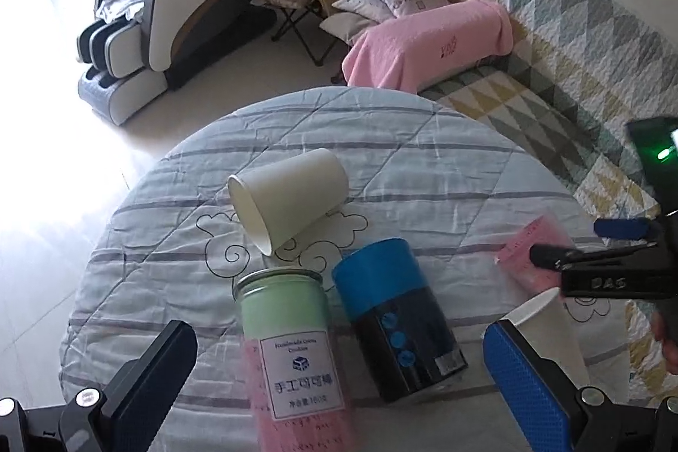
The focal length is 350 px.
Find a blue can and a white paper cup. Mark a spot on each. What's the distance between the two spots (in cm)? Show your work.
Blue can: pixel (409, 346), depth ≈ 20.7 cm
White paper cup: pixel (277, 199), depth ≈ 26.2 cm
Offset in the image plane ≈ 13.2 cm
Depth offset = 26.2 − 20.7 = 5.5 cm
Straight-line distance = √(offset in the image plane² + depth offset²) = √(13.2² + 5.5²) = 14.3 cm
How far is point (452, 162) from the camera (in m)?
0.36
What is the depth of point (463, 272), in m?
0.29
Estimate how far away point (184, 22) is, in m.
1.28
